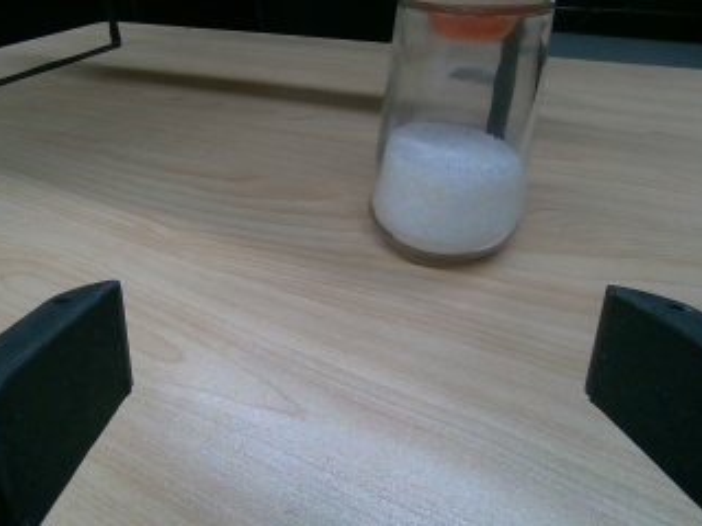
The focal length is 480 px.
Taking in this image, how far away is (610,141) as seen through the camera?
28.8cm

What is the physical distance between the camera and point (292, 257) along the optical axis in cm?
20.1

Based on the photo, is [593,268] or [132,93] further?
[132,93]

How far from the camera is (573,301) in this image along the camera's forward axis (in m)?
0.18

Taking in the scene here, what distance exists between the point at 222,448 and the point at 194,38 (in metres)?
0.47

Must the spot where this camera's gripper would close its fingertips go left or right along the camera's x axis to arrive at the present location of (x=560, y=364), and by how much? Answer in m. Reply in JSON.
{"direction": "right", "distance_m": 0.068}

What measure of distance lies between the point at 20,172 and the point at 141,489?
219 millimetres

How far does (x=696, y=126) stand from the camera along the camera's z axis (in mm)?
303

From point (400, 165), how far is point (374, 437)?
0.10m

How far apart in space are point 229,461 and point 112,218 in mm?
145

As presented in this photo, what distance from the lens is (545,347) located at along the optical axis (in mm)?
165

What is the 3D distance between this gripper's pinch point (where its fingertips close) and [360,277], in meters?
0.08

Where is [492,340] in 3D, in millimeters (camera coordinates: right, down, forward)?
(48, 27, 167)

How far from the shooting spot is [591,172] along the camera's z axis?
259 millimetres

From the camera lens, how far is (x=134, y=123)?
0.31m

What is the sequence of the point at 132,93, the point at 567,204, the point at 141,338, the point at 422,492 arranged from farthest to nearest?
the point at 132,93 > the point at 567,204 > the point at 141,338 > the point at 422,492

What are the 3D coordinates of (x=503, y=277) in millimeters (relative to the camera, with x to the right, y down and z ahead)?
(60, 6, 193)

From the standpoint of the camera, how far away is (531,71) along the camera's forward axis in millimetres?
166

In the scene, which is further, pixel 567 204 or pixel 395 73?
pixel 567 204

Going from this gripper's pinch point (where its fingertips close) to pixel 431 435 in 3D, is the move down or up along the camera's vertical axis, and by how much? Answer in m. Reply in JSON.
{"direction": "down", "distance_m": 0.043}

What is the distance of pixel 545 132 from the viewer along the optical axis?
0.30 metres

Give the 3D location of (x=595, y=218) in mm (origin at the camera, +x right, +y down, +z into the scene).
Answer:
(111, -20, 226)

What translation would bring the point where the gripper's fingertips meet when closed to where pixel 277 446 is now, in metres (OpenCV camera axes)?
(-0.021, 0.045, 0.020)

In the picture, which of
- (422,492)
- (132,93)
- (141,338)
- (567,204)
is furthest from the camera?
(132,93)

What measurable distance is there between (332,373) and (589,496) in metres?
0.08

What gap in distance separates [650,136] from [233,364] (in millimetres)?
276

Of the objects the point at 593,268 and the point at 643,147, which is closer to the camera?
the point at 593,268
